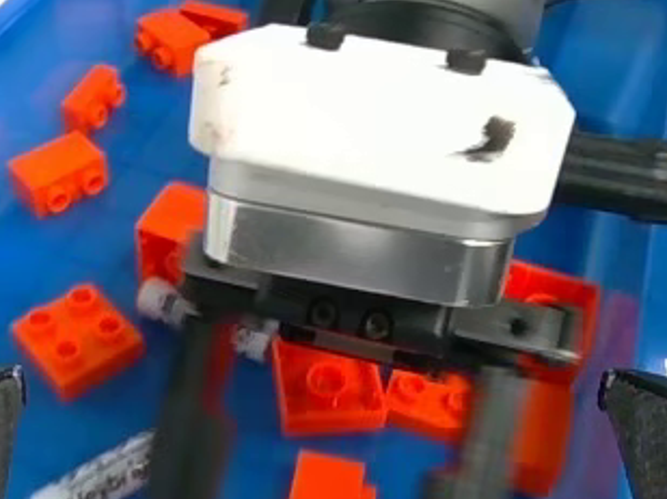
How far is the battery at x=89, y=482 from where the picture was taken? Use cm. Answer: ~21.9 cm.
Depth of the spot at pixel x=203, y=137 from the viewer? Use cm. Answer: ~12.1 cm.
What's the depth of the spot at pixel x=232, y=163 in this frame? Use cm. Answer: ~12.0 cm.
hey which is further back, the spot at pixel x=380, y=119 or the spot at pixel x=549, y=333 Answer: The spot at pixel x=549, y=333.
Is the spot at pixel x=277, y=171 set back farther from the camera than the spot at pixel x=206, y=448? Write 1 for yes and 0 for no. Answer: 0
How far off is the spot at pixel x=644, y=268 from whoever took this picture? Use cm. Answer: ~22.9 cm.
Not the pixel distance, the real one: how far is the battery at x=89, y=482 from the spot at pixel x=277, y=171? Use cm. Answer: ~13.8 cm.
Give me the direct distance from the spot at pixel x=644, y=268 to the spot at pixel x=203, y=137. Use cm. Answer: ~14.7 cm.
